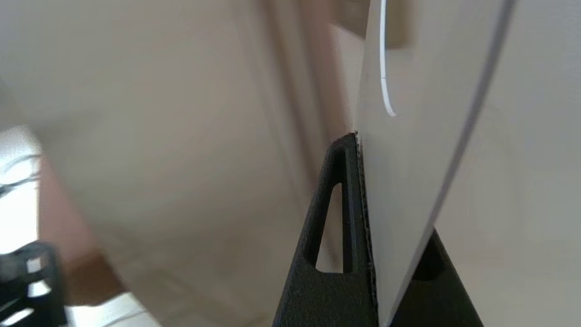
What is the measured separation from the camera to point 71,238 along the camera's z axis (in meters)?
0.90

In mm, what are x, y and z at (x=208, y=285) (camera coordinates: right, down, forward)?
(-187, 282, 981)

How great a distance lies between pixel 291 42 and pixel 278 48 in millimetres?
25

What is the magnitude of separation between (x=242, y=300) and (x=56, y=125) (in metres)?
0.62

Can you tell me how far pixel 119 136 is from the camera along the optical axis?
2.269ft

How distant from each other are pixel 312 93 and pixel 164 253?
1.439 feet

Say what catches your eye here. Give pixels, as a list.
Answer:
- sign [421,132]

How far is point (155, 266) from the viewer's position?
2.886ft

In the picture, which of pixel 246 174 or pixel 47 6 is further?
pixel 246 174

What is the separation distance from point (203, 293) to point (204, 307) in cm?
5.7

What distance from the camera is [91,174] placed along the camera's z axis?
70.6 cm

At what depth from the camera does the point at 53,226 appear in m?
0.98

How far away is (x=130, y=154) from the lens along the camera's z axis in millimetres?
715

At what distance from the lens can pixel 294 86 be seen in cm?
77.5

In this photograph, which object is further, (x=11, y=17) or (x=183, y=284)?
(x=183, y=284)

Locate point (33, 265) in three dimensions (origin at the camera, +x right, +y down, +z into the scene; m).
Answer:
(-0.375, 0.149, 0.635)

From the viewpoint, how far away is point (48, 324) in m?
0.57
